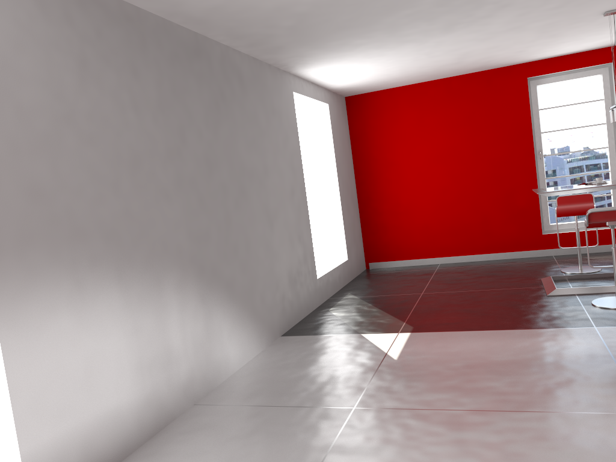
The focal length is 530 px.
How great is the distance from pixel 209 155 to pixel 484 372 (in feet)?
8.12

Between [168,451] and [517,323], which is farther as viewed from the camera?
[517,323]

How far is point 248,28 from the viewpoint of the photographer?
4112 millimetres

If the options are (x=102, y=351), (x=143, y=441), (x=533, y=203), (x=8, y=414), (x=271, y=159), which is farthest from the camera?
(x=533, y=203)

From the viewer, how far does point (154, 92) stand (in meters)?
3.46

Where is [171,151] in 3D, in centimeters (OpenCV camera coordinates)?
(-92, -53, 357)

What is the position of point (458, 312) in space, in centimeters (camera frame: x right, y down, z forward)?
(140, 76, 497)

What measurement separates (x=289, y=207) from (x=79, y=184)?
2849mm

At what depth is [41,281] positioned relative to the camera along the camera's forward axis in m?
2.49

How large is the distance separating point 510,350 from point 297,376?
1525 millimetres

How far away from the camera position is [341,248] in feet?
23.8

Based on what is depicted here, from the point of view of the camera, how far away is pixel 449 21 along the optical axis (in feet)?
15.2

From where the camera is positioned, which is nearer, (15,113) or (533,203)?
(15,113)

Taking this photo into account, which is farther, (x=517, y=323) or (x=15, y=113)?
(x=517, y=323)

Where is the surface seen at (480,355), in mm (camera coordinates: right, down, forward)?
(1217, 878, 3754)

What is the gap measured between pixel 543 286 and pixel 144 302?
4.18 metres

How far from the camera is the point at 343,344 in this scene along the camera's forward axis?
14.6 ft

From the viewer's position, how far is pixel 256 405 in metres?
3.39

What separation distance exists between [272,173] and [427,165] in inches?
128

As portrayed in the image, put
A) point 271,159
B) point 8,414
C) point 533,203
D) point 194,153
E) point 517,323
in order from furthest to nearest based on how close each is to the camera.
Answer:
1. point 533,203
2. point 271,159
3. point 517,323
4. point 194,153
5. point 8,414

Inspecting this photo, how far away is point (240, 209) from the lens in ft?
14.5

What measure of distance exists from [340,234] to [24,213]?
5118 mm

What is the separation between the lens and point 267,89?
5.22m
